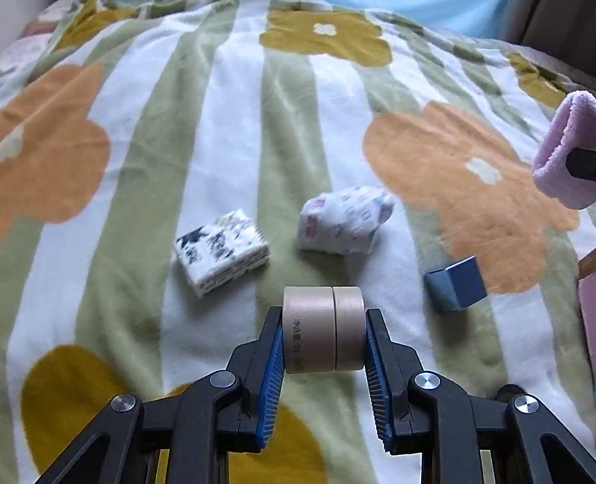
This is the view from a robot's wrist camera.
Query: delta depth the point at (340,56) vs the point at (176,294)?
Result: 0.254 metres
Query: Camera-to-point at (379,320) range?
Result: 0.111 metres
Query: Estimate how far from the lens the point at (591,359) is.
Result: 0.221 metres
